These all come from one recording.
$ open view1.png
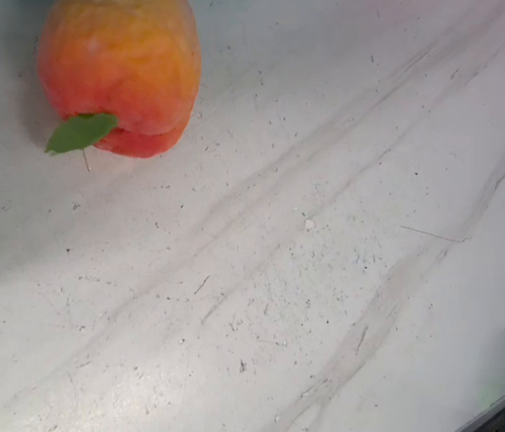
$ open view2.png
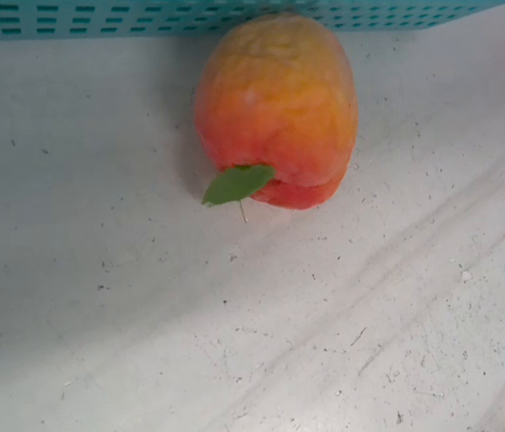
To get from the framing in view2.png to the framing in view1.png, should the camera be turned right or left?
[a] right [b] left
a
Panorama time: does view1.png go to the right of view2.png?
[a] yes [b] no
a
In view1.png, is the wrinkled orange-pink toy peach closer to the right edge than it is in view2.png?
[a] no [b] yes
a
